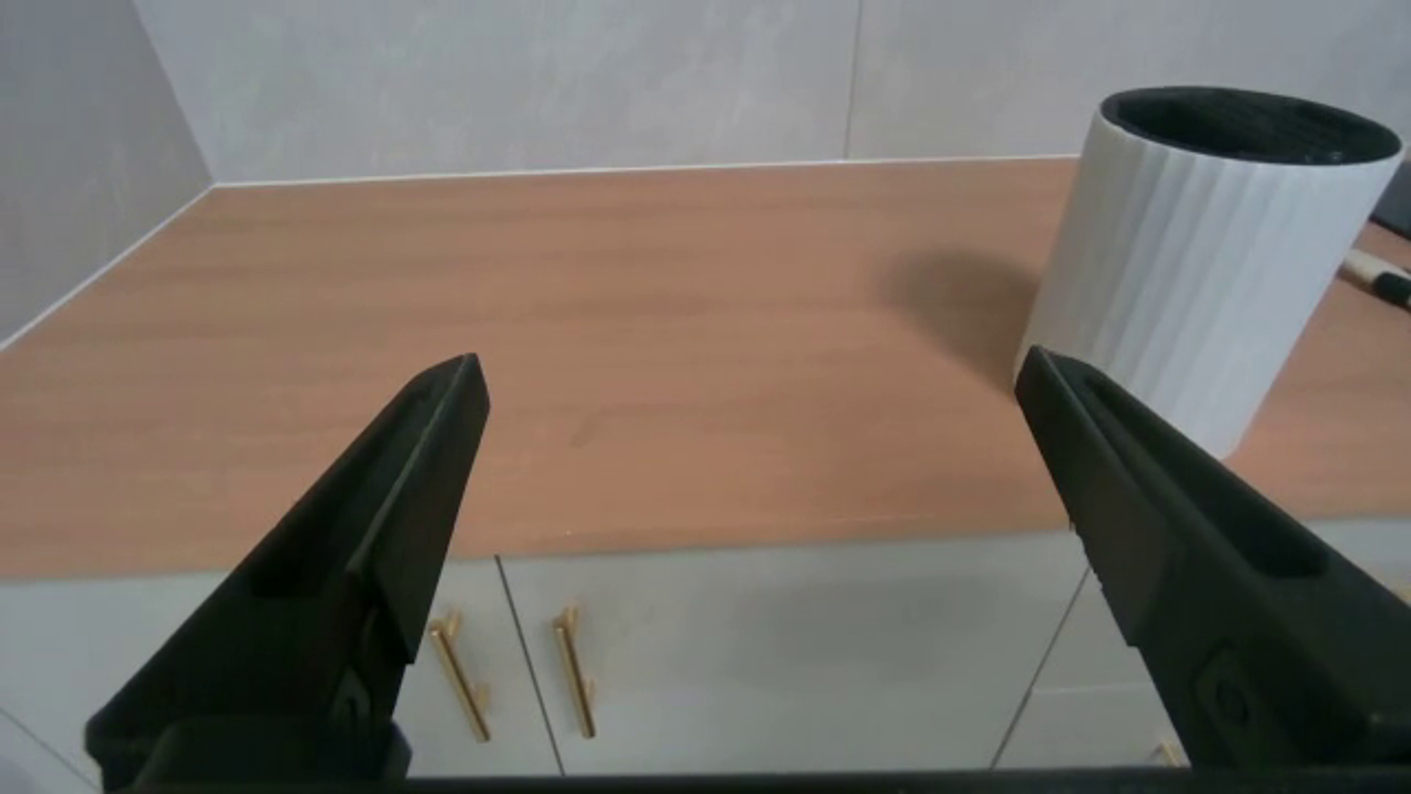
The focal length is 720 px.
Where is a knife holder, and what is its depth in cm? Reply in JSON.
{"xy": [1202, 252], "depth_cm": 37.5}
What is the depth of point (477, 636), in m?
0.508
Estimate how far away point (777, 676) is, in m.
0.565
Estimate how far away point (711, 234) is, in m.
0.753
